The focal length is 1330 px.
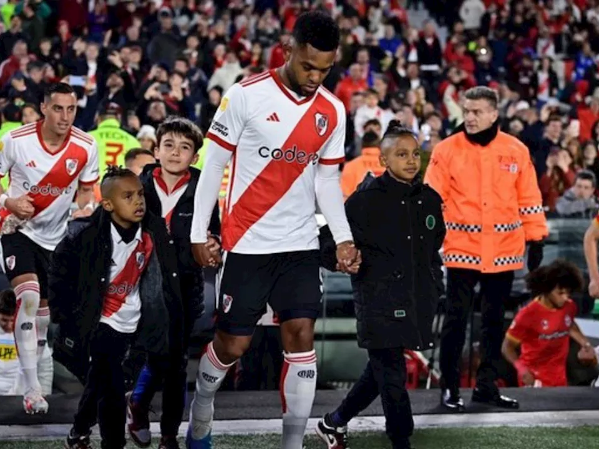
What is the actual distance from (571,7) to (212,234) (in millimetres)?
20937

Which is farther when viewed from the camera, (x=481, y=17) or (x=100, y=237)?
(x=481, y=17)

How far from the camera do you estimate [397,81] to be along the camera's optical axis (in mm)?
20523

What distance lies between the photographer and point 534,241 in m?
8.22

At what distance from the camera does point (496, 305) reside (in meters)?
8.21

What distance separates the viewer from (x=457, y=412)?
8061 mm

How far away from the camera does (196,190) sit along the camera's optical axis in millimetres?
6513

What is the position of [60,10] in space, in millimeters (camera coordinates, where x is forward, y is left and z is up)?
(19702, 3535, 3175)

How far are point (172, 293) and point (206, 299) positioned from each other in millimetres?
3120

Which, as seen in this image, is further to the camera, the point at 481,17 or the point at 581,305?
the point at 481,17

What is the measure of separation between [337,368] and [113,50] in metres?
8.47

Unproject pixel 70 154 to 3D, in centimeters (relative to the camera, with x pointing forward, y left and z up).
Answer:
(810, 140, 43)

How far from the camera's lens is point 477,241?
26.3ft

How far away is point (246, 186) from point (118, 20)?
14.5 metres

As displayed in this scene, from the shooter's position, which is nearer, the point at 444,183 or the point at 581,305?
the point at 444,183

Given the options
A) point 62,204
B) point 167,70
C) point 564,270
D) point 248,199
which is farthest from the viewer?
point 167,70

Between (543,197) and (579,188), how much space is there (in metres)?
1.36

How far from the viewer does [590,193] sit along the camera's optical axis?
14.5m

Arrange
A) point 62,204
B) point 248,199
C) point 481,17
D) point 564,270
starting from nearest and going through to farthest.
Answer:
1. point 248,199
2. point 62,204
3. point 564,270
4. point 481,17

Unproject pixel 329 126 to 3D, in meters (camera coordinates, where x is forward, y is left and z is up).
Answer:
(6.25, -0.14, 0.46)

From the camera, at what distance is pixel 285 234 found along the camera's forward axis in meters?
6.24

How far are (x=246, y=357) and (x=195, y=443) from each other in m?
3.32

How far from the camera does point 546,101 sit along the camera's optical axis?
22937 mm
